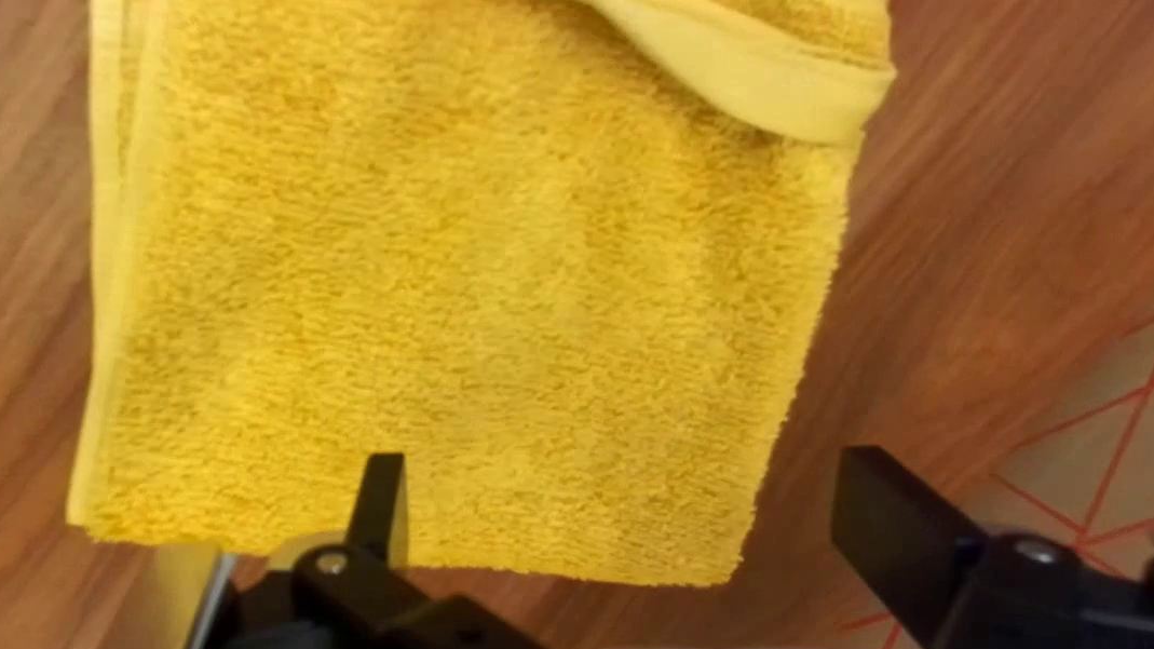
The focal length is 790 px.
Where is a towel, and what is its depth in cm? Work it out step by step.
Pixel: (465, 280)
Edge pixels: (92, 261), (825, 296)
Size in pixels = √((825 - 92)² + (296 - 261)²) = 734 px
True size ≈ 19.4 cm
Distance = focal length × true size / size in pixels = 790 × 19.4 / 734 = 20.9 cm
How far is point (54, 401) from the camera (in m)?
0.21
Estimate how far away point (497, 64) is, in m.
0.20
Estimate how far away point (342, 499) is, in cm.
22.1
